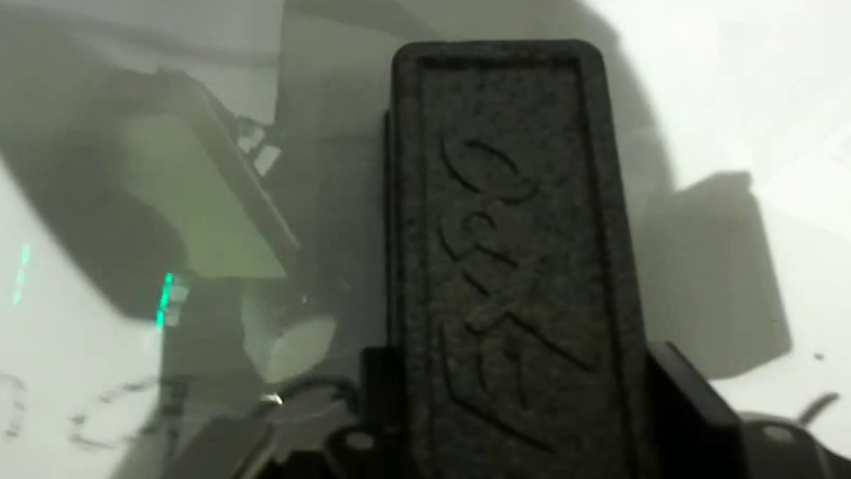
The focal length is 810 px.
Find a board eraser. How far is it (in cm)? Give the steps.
Pixel: (514, 247)
Endpoints: (389, 327), (636, 290)
Span in pixels = sqrt((636 - 389)**2 + (327 - 290)**2) = 250 px
Physical span ~ 4.9 cm
Distance from the camera = focal length * physical span / span in pixels = 810 * 4.9 / 250 = 15.9 cm
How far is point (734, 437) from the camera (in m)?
0.126
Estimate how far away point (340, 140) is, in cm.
20.6
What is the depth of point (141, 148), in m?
0.200
